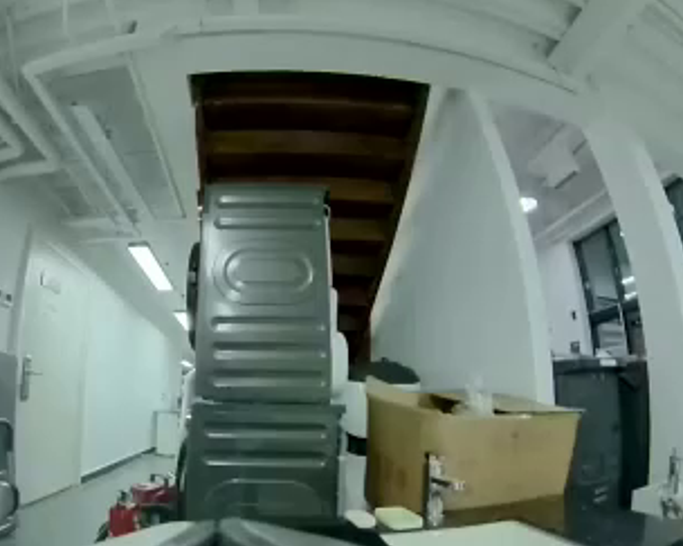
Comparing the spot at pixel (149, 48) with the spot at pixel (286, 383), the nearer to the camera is the spot at pixel (286, 383).
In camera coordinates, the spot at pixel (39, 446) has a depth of 1.6 meters.
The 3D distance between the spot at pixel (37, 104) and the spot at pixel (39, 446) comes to 2.4 meters.
